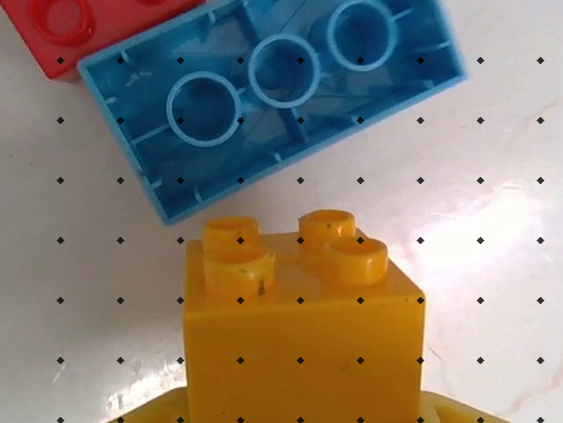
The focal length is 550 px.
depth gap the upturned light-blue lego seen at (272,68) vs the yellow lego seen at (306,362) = 3.0 cm
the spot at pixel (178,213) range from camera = 9.9 cm
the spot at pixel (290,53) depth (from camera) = 10.0 cm
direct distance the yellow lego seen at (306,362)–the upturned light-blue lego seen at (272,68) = 5.5 cm
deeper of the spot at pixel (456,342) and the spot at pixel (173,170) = The spot at pixel (456,342)
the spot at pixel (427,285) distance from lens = 13.7 cm
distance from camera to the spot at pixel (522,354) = 14.6 cm
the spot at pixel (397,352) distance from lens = 7.3 cm
